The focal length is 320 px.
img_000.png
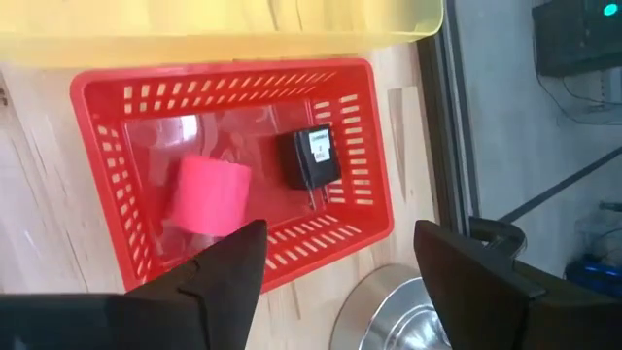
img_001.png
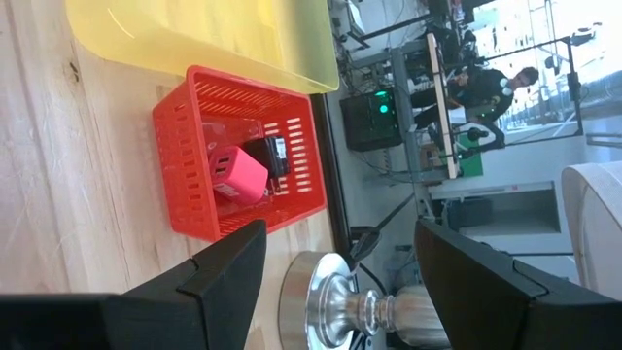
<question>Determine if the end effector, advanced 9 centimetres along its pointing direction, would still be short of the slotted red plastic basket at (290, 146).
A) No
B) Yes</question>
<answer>B</answer>
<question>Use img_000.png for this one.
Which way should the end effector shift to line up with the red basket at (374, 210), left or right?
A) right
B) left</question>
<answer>A</answer>
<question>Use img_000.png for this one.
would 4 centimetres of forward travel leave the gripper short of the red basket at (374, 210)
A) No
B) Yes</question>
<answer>B</answer>
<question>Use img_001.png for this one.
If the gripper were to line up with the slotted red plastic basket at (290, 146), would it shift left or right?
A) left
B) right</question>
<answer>A</answer>
